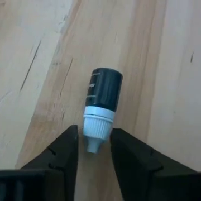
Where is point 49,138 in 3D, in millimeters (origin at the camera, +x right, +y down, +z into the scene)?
(-30, 22, 104)

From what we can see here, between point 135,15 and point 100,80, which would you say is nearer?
point 100,80

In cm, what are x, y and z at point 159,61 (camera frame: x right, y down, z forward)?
(4.2, -2.8, 13.6)

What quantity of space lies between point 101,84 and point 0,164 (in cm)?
7.2

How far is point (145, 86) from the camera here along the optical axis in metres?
0.128

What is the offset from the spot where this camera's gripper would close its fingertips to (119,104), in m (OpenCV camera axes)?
(0.015, -0.018, 0.011)

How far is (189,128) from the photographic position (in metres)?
0.131

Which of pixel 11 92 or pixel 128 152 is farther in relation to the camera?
pixel 11 92

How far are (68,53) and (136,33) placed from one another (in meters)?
0.053

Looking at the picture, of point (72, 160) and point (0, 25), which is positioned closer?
point (72, 160)

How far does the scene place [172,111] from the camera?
0.130 meters

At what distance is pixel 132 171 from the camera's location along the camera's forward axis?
0.251 feet

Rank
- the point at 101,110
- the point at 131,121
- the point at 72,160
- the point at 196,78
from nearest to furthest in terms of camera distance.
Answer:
1. the point at 72,160
2. the point at 101,110
3. the point at 131,121
4. the point at 196,78

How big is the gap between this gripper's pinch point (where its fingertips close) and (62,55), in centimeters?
5.4

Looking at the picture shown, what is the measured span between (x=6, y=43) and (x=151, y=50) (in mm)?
99

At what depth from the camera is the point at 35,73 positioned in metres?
0.109

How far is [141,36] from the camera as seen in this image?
0.136m

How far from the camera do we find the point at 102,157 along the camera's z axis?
11.0 centimetres

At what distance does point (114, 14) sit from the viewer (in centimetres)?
13.4

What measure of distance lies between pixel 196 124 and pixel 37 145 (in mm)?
108

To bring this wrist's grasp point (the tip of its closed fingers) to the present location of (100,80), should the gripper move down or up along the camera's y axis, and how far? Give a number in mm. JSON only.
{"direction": "up", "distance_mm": 31}

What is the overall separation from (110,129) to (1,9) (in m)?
0.104

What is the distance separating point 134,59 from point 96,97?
0.048 meters

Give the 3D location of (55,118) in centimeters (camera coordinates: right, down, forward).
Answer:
(-2.7, 1.1, 10.7)

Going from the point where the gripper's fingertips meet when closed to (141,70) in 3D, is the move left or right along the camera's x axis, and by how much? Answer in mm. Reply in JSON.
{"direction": "right", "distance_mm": 31}

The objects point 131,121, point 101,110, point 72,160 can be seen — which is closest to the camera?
point 72,160

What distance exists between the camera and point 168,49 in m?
0.140
